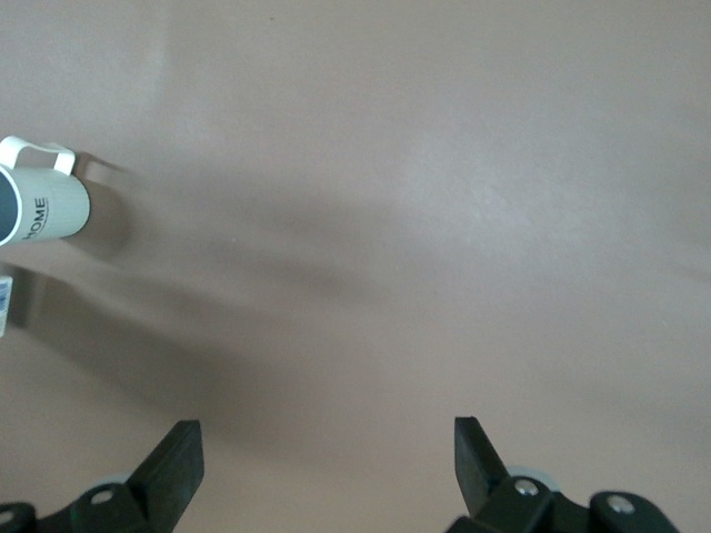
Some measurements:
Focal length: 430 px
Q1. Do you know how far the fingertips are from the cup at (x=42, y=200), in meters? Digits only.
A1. 0.416

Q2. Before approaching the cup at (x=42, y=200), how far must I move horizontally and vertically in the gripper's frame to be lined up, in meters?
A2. left by 0.298, then up by 0.096

